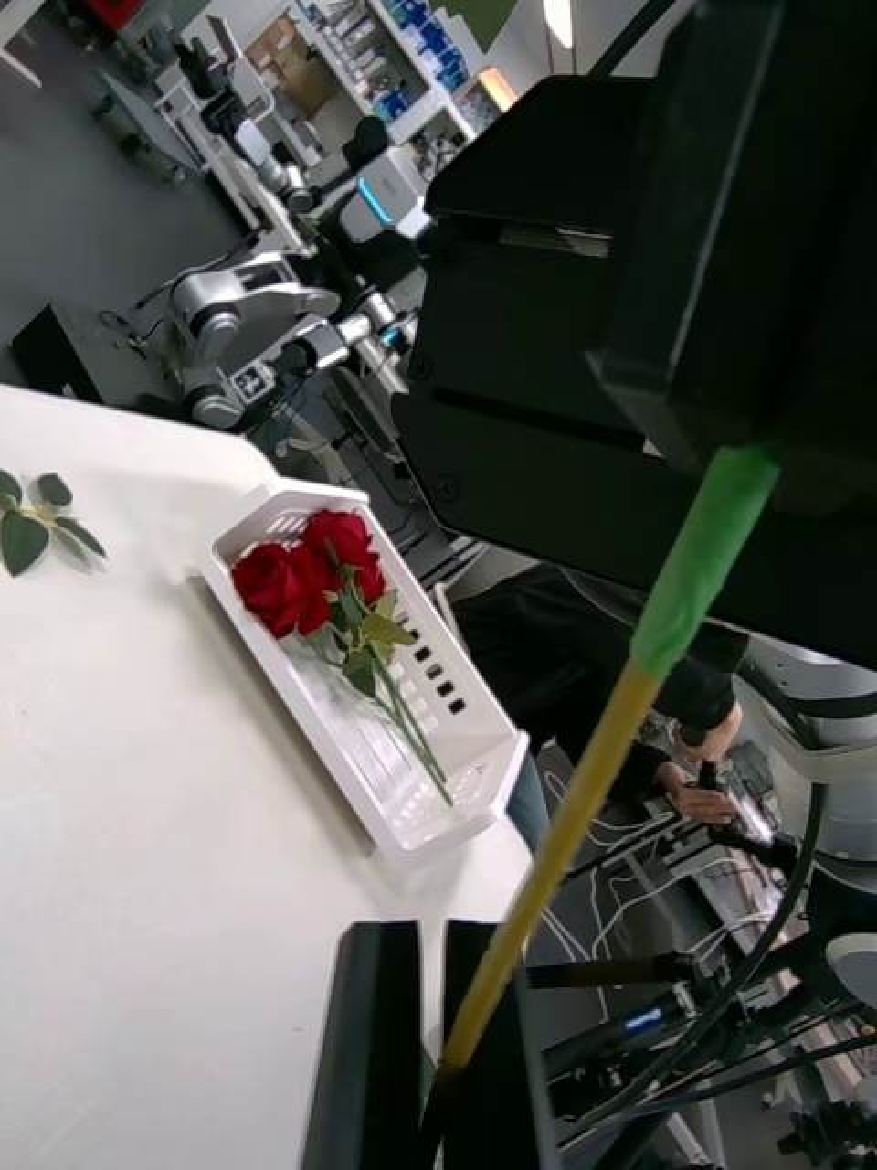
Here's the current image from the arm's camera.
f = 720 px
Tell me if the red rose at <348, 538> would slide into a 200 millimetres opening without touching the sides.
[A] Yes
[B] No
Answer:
[A]
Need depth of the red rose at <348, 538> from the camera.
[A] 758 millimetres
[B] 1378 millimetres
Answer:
[A]
